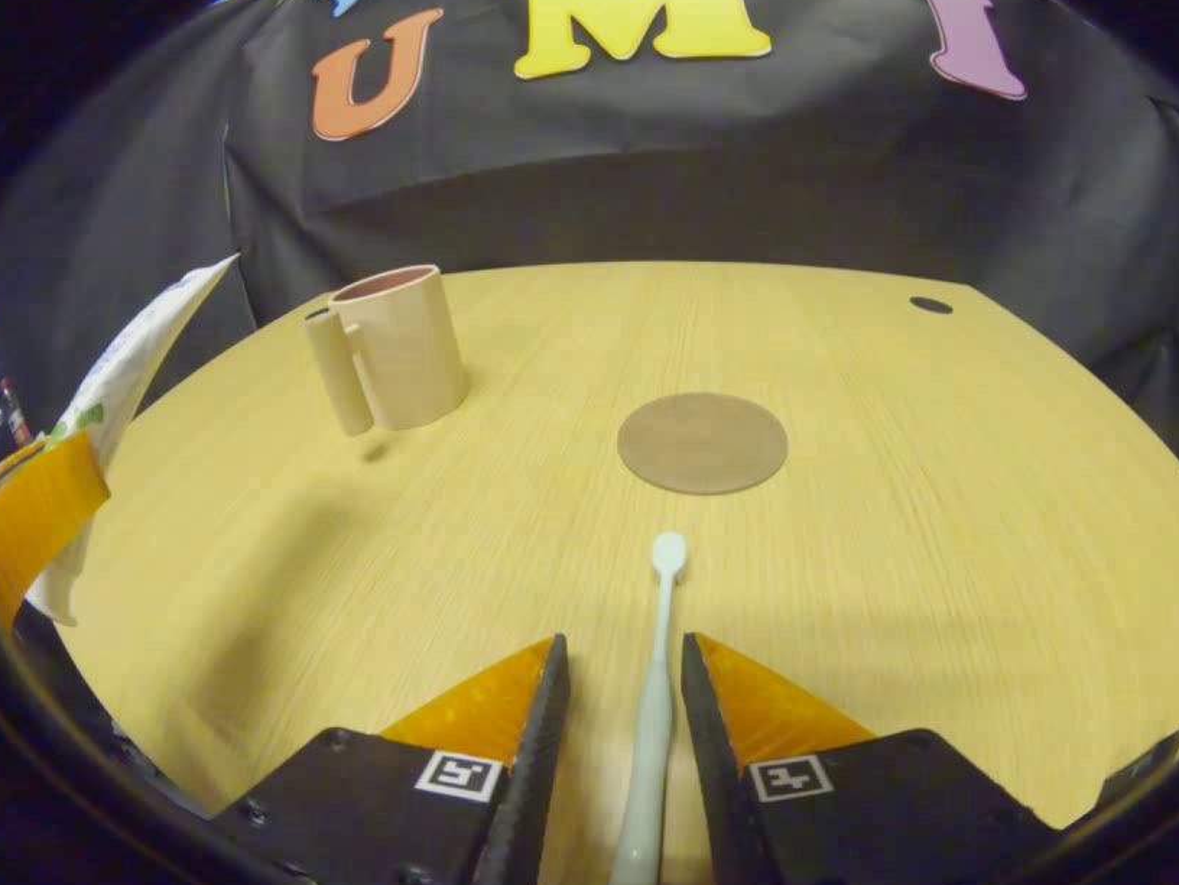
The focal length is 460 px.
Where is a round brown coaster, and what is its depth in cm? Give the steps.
Location: (704, 443)
Opposite edges: (619, 443), (786, 443)
Apparent span = 786 - 619 = 167 px
Real span: about 9.7 cm
Distance = focal length * real span / apparent span = 460 * 9.7 / 167 = 26.7 cm
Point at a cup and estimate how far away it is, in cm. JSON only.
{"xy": [382, 334], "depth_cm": 24.2}
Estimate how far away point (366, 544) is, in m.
0.205
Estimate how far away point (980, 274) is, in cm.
50.9
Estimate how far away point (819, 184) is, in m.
0.489
